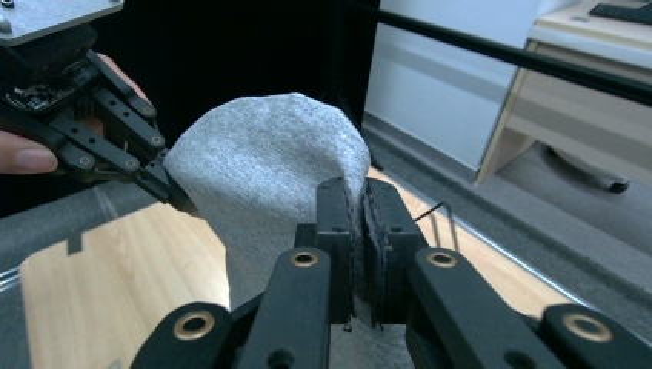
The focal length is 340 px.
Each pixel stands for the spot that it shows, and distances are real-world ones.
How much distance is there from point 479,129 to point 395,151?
445 millimetres

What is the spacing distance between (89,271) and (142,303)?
11.1 centimetres

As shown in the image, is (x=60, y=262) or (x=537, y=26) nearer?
(x=60, y=262)

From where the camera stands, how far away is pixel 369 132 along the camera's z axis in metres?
1.921

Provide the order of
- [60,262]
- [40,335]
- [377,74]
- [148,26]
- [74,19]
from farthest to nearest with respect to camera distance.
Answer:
[377,74]
[148,26]
[60,262]
[40,335]
[74,19]

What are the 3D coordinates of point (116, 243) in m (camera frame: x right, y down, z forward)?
(-0.336, 0.096, 0.534)

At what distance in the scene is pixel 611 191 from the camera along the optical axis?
1.544m

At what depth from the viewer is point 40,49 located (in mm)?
155

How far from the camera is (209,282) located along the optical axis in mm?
484

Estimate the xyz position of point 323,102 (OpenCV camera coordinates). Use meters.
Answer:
(-0.008, -0.412, 1.681)

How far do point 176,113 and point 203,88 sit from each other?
0.490ft

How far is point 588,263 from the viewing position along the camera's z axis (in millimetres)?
1232

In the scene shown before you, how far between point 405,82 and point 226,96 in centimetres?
86.2

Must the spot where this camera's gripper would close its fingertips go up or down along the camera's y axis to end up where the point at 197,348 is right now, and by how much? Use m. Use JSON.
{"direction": "down", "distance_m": 0.018}

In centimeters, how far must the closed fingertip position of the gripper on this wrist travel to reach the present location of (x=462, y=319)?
6.2

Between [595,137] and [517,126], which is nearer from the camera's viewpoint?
[595,137]

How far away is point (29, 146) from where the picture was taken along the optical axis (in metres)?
0.177

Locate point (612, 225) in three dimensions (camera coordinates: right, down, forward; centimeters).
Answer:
(119.7, 17.1, 138.1)

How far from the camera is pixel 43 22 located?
0.144 m

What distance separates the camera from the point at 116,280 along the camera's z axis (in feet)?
1.581

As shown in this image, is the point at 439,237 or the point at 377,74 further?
the point at 377,74

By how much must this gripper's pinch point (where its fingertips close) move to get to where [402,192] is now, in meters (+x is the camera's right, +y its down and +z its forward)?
(0.138, 0.010, 0.528)

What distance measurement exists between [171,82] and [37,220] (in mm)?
810

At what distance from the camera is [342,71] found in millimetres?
1585

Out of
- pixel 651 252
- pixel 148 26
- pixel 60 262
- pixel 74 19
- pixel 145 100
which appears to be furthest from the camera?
pixel 651 252

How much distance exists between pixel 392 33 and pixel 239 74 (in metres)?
0.763

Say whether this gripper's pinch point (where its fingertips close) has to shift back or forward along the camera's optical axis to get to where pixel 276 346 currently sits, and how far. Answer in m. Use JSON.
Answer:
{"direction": "back", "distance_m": 0.064}
